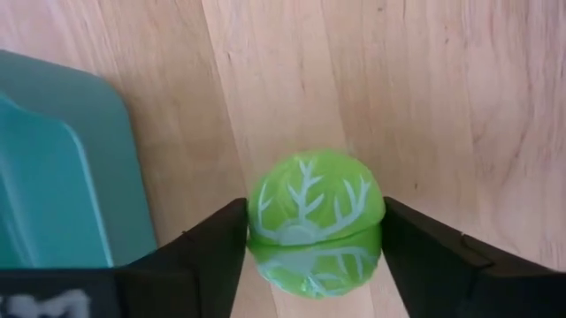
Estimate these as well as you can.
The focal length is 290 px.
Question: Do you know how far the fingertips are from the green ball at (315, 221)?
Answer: 2.2 centimeters

